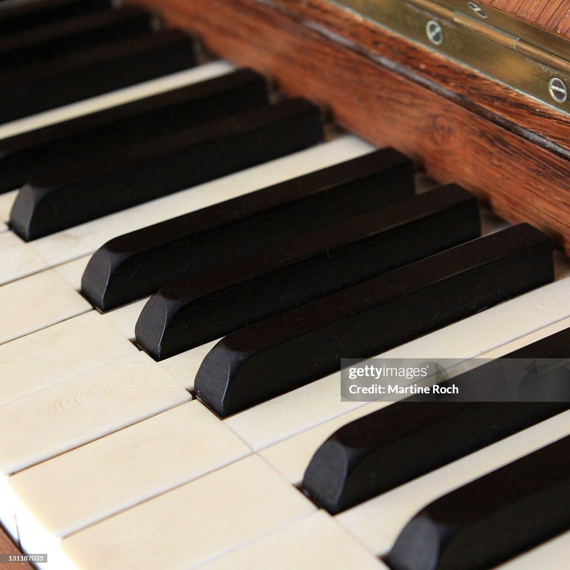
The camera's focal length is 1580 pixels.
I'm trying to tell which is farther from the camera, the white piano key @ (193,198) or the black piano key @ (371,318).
That's the white piano key.
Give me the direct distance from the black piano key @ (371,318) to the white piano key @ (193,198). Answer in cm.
About 7.7 cm.
